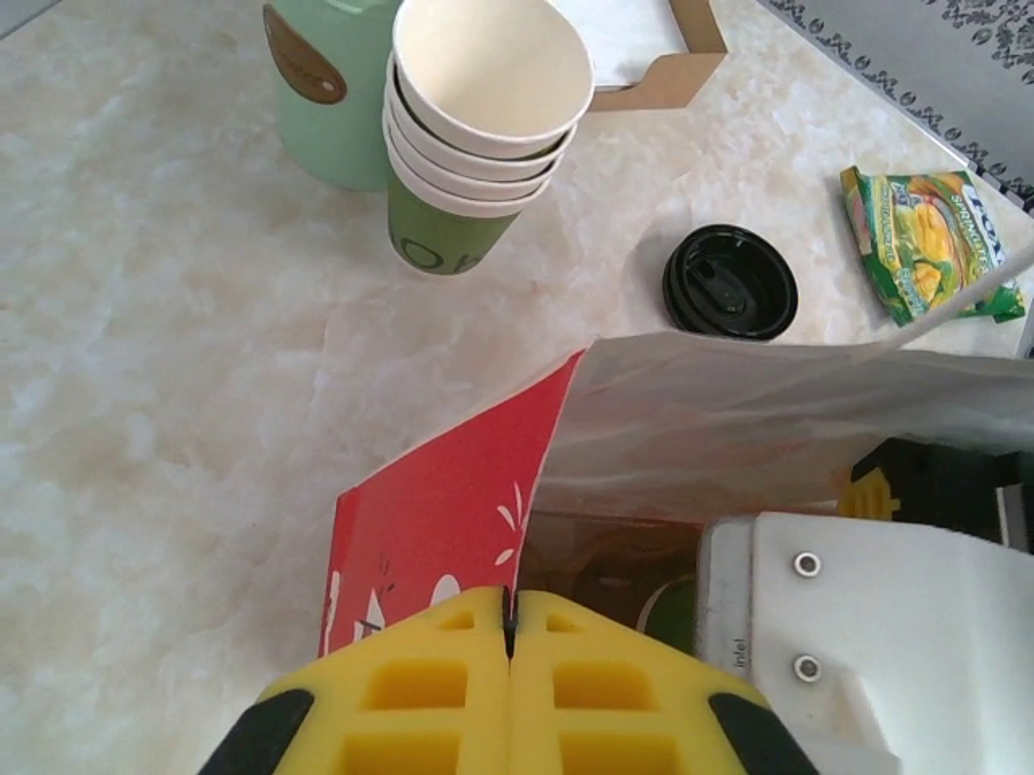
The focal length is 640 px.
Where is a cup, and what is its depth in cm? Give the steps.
Pixel: (493, 73)
Edges: (399, 79), (592, 79)
Span in the image = 592 - 399 = 193 px
True span ≈ 8.4 cm
Distance from the camera = focal length · true span / span in the image = 640 · 8.4 / 193 = 27.9 cm
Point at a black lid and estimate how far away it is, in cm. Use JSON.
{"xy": [731, 286], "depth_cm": 44.5}
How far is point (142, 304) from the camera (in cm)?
35.1
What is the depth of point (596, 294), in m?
0.432
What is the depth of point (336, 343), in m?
0.375
